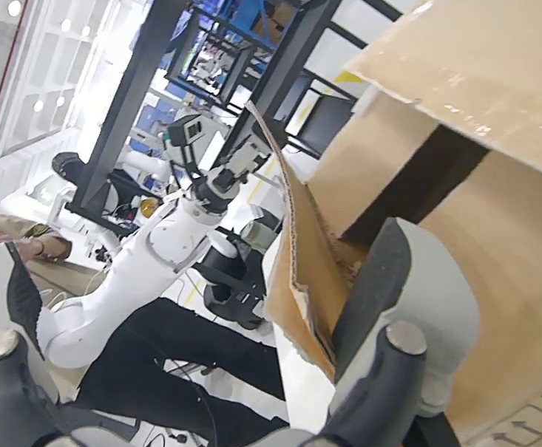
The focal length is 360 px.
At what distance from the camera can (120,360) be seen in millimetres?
938

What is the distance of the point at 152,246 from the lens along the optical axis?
597 mm

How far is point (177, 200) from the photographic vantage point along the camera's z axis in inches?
22.53

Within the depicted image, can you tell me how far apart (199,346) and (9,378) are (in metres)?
1.069

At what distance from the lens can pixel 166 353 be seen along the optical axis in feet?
3.391

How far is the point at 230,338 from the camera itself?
3.662 ft

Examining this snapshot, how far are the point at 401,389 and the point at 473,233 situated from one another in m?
0.159

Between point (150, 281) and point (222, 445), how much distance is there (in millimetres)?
648

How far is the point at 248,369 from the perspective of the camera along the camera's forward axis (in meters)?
1.111

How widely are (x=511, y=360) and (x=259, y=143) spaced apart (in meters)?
0.421

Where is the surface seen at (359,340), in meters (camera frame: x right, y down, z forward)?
(0.020, 0.028, 0.088)

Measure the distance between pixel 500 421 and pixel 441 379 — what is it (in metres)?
0.102

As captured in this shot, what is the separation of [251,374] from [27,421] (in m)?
1.143

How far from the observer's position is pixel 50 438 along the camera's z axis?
57 millimetres

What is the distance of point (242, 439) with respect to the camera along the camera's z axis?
1048mm

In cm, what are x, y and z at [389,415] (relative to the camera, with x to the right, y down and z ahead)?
(2.0, 3.4, 6.8)

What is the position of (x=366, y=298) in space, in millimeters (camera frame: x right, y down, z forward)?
(23, 20, 97)

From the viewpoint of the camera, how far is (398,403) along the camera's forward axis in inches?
2.73
